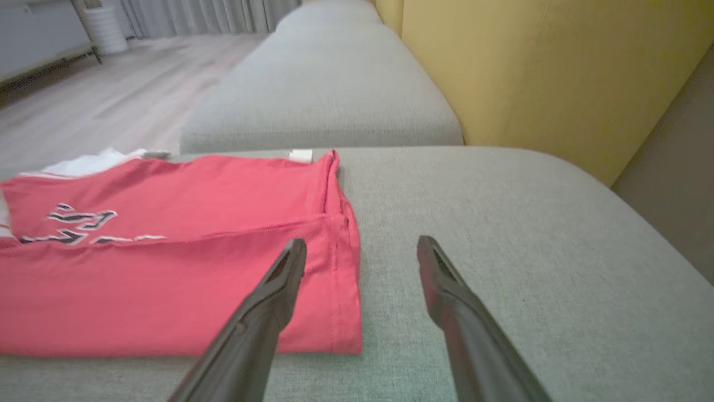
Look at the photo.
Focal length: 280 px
[request] Find the depth of the spot at pixel column 160, row 60. A rough figure will do. Reply in plain English.
[reply] It's 217 centimetres away.
[request] Distance, the spot at pixel column 188, row 14 to the yellow wall at column 547, row 72? A rough figure will do. Reply in plain English.
[reply] Somewhere around 370 centimetres.
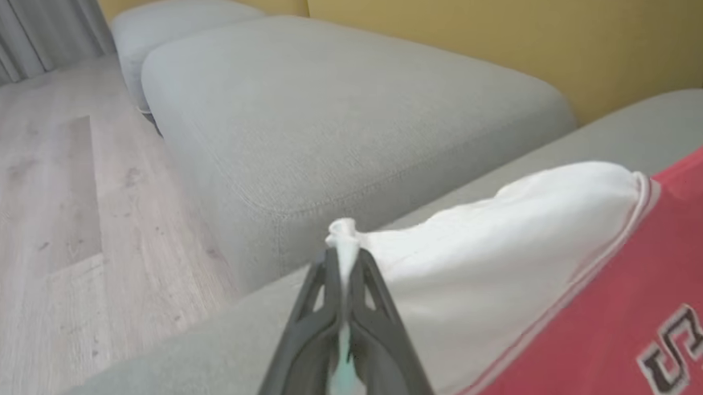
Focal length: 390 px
[request] Find the depth of the spot at pixel column 357, row 59. A rough figure will do. Reply in plain English.
[reply] It's 77 centimetres away.
[request] Distance, the spot at pixel column 643, row 65 to the spot at pixel column 522, row 48? A rough figure will do. Reply in plain English.
[reply] Somewhere around 19 centimetres.
